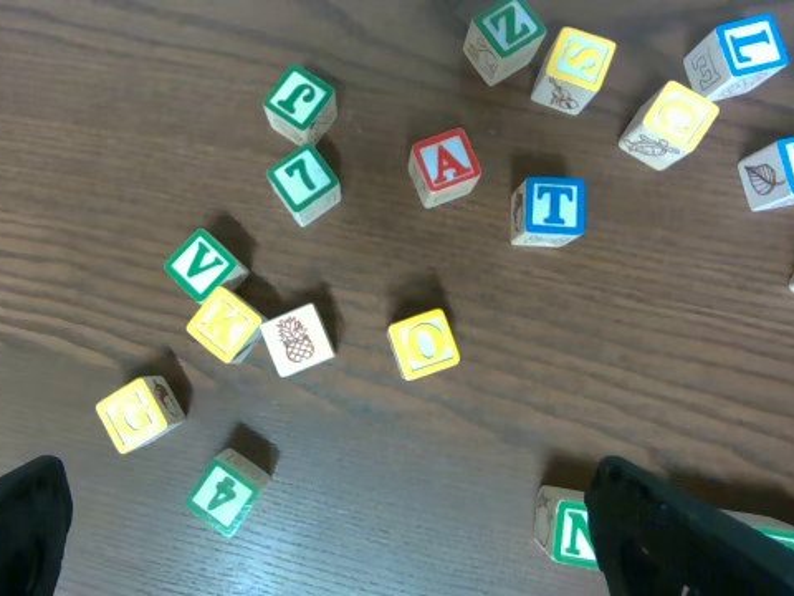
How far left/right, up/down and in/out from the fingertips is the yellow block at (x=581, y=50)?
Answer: 139 mm right, then 66 mm up, then 246 mm forward
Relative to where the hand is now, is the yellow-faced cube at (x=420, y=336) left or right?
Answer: Right
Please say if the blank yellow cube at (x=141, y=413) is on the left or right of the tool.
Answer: Left
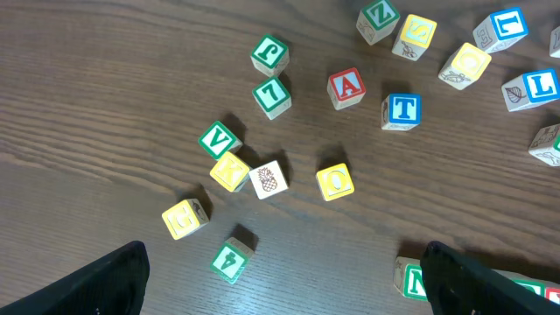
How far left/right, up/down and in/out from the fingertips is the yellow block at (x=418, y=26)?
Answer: 139 mm right, then 66 mm up, then 246 mm forward
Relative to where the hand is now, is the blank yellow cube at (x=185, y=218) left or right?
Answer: Left
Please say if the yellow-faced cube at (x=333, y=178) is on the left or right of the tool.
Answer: Right
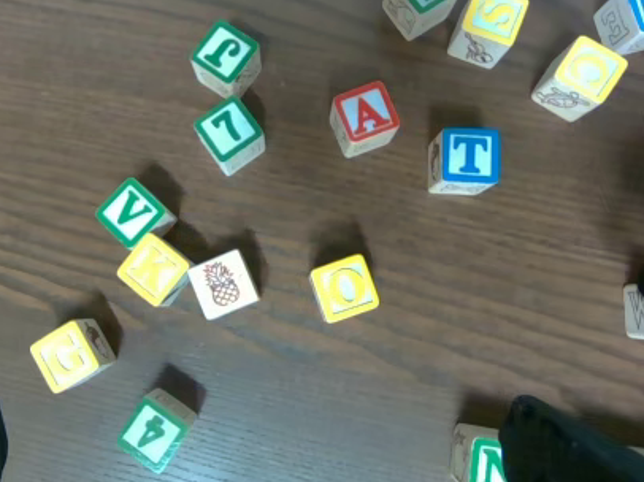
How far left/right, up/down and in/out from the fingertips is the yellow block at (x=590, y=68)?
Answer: 187 mm right, then 36 mm up, then 222 mm forward
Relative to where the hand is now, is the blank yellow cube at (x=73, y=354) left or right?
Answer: Left
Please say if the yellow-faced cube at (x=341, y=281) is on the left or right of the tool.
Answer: Right
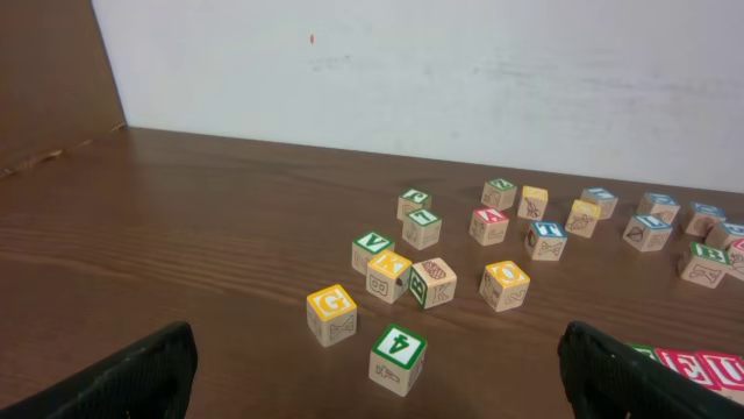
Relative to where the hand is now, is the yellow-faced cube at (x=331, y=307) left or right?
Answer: Left
